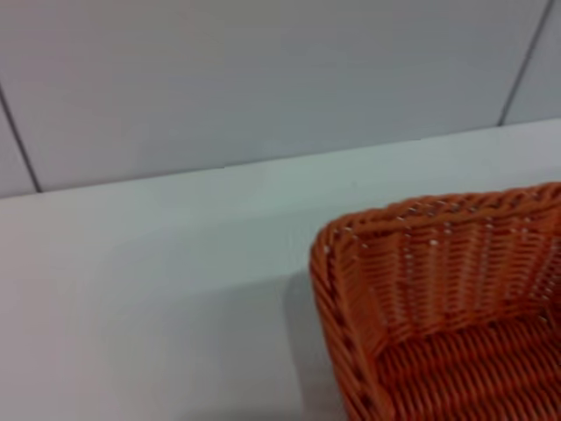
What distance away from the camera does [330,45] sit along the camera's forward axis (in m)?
0.402

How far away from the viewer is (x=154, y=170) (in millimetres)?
461

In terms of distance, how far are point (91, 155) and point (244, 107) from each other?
130mm

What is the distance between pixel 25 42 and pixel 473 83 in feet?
1.155

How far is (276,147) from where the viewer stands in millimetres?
472

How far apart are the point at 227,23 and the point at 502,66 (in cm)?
24.2

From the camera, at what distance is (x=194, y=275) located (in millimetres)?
389

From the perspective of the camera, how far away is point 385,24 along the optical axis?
0.400m

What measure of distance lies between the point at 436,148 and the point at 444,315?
184 mm

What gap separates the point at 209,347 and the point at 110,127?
0.188 meters

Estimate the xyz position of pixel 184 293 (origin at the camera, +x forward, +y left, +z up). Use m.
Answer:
(0.378, 0.064, -0.057)

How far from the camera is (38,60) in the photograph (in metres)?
0.359

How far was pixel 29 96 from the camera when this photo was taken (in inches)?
14.88

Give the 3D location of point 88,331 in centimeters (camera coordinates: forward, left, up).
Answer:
(35.7, 12.4, -7.9)

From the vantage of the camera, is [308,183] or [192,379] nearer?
[192,379]

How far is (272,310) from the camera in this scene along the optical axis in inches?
14.47

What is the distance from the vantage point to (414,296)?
1.166ft

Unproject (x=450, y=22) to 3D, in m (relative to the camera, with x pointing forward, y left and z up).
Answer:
(0.410, -0.134, 0.145)

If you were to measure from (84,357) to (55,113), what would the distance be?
0.581ft
